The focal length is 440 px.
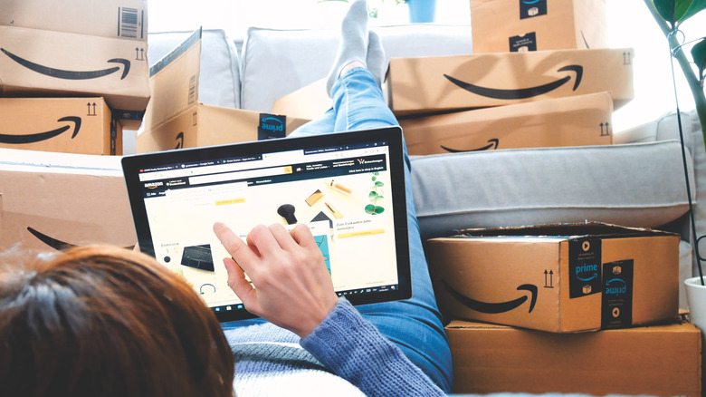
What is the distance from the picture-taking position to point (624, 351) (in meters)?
0.70

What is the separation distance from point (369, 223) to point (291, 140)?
149 millimetres

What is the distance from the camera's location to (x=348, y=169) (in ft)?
1.91

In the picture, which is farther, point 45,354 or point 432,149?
point 432,149

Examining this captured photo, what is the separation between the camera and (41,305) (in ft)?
0.73

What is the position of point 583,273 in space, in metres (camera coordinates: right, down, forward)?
(0.36, 0.12, 0.68)

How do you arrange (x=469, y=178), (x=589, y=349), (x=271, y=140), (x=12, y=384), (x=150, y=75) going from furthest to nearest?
1. (x=150, y=75)
2. (x=469, y=178)
3. (x=589, y=349)
4. (x=271, y=140)
5. (x=12, y=384)

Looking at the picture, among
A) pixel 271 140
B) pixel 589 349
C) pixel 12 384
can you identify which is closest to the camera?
pixel 12 384

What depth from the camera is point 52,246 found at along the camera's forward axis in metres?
0.72

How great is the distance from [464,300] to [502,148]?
45 centimetres

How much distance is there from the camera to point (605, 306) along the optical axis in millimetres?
702

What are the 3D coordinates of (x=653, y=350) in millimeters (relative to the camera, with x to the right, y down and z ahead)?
(473, 239, 697)

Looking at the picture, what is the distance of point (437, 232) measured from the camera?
1.01 meters

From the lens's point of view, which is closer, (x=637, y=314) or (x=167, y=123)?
(x=637, y=314)

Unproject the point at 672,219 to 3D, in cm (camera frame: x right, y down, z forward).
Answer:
(70, 5, 97)

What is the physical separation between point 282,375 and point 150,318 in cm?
20

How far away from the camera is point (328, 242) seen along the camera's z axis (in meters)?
0.59

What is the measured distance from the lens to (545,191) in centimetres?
97

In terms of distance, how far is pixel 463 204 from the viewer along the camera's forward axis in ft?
3.23

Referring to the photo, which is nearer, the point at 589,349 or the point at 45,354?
the point at 45,354

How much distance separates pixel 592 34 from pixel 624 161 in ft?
1.49

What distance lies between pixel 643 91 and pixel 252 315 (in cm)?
148

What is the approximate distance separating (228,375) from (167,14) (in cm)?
215
